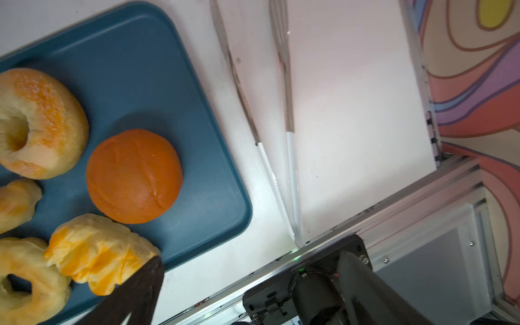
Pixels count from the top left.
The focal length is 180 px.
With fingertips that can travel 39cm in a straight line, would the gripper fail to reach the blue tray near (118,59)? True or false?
False.
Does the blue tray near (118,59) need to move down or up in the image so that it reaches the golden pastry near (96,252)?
Down.
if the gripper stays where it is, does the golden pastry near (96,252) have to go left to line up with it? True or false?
False.
